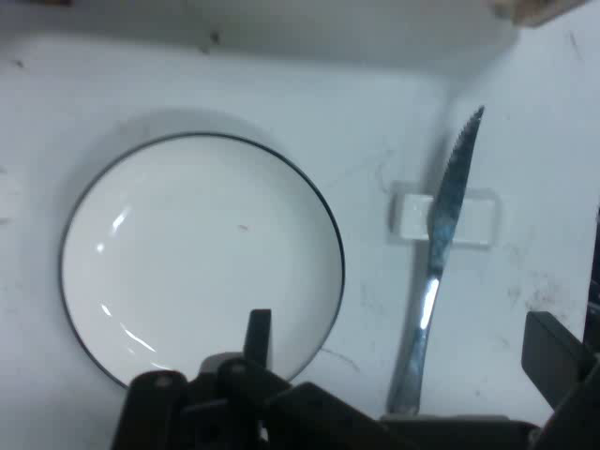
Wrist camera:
- What's the depth to the knife at (436, 272)? Say it as you would aloud.
- thirty-nine centimetres
- How much distance separates the camera from the plate at (202, 258)? Say it as you would aloud.
- thirty-eight centimetres
- Find the distance between pixel (462, 277) and the camera. Say it as you would aloud.
- thirty-nine centimetres
- Camera-to-pixel (348, 174) range? Say it as you would aloud.
- thirty-eight centimetres
- Is pixel (235, 417) or pixel (317, 244) the nearer one?
- pixel (235, 417)
